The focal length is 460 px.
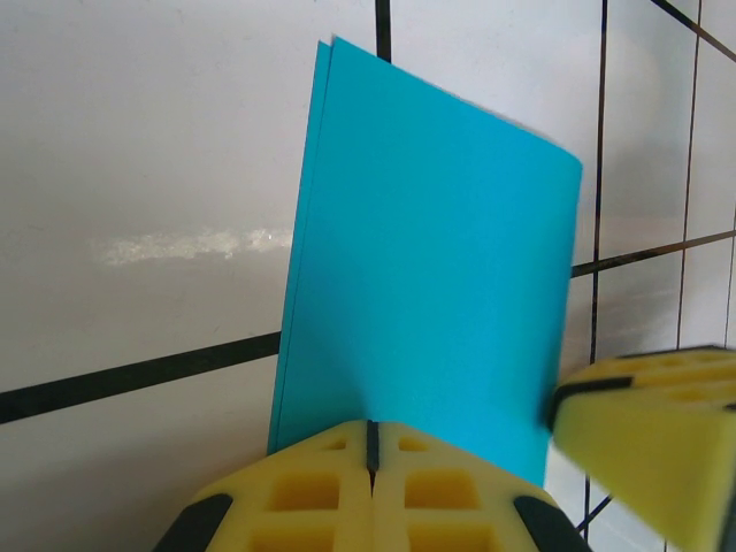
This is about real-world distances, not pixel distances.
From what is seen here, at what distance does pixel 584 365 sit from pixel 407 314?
3.79 inches

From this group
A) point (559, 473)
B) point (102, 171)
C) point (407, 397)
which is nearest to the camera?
point (102, 171)

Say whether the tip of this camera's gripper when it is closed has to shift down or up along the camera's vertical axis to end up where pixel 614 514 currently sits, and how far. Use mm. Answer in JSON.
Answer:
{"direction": "down", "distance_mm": 68}

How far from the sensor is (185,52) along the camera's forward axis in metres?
0.067

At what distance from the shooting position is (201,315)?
0.072m

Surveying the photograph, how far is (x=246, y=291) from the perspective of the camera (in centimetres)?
7.6

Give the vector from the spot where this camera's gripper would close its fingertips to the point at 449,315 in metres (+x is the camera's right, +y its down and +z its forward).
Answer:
(0.019, -0.025, 0.017)

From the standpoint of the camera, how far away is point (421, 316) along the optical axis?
0.104 metres

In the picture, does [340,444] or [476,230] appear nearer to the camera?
[340,444]

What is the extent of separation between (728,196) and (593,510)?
0.694 ft

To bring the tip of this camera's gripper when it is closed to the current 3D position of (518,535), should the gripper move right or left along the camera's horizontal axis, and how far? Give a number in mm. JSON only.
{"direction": "right", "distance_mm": 17}

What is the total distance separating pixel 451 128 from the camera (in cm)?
10.5

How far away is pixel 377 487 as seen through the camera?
6.6 centimetres

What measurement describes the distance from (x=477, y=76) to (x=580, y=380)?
0.295ft

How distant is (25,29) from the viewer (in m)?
0.055

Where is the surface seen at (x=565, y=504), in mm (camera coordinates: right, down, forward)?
(72, 81, 163)

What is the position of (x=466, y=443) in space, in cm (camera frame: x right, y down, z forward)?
(2.6, 4.3, 11.9)

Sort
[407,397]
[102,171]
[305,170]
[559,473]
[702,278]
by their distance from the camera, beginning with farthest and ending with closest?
[702,278] > [559,473] > [407,397] > [305,170] > [102,171]

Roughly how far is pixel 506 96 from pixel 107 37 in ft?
0.307

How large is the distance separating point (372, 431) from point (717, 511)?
76 millimetres

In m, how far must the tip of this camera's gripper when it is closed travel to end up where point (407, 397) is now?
0.015

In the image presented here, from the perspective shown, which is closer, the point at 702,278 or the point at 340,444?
the point at 340,444

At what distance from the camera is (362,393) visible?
3.72 inches

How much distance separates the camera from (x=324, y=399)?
8.9cm

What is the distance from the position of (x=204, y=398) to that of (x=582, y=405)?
9.6 cm

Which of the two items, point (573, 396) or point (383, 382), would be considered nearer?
point (383, 382)

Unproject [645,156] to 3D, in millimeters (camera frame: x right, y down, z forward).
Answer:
(113, -49, 183)
